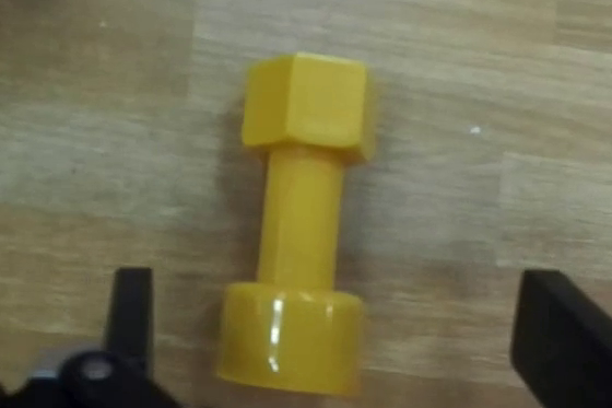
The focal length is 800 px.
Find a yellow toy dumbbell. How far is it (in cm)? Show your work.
Pixel: (292, 322)
Edges: (285, 388), (319, 55)
Size in pixels = √((319 − 285)² + (388 − 55)²) = 335 px
Actual size ≈ 6.6 cm
Depth = focal length × actual size / size in pixels = 800 × 6.6 / 335 = 15.8 cm
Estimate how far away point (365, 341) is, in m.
0.182
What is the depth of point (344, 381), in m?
0.157
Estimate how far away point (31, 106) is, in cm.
18.0
